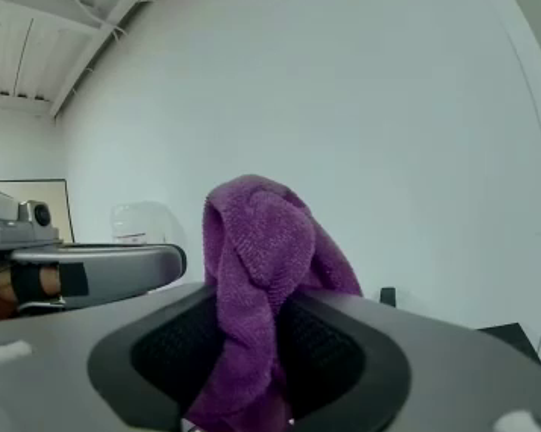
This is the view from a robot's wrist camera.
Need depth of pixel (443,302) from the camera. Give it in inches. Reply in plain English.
From where the picture was taken, pixel (443,302) is about 25.4 inches away.
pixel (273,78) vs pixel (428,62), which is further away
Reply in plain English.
As for pixel (273,78) and pixel (428,62), the farther away is pixel (273,78).
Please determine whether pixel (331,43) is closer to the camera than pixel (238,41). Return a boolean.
true
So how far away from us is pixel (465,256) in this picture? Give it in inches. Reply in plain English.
The camera is separated from pixel (465,256) by 23.5 inches.
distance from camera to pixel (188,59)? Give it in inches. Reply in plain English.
Measured from the camera, pixel (188,59) is 40.9 inches away.
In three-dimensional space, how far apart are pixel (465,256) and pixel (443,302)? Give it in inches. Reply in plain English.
Pixel (443,302) lies at a distance from pixel (465,256) of about 6.4 inches.
